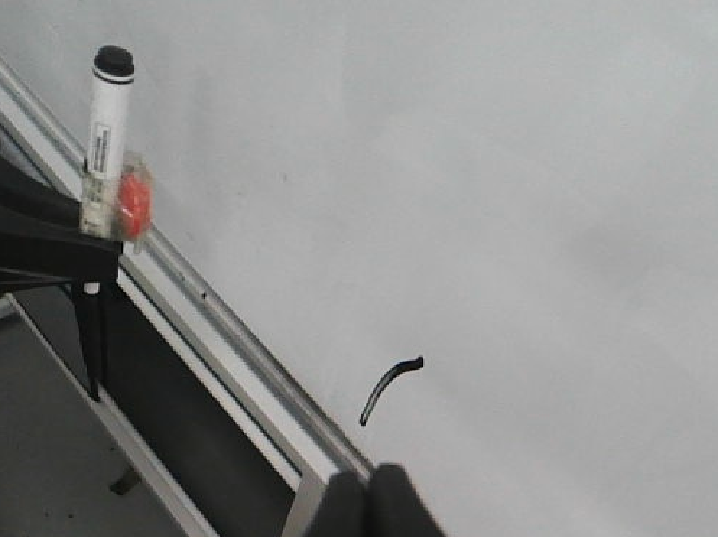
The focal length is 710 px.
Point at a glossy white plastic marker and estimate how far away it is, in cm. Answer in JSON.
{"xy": [113, 64], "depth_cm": 26.8}
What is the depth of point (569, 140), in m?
0.208
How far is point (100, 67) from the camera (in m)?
0.268
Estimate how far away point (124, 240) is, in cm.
32.1
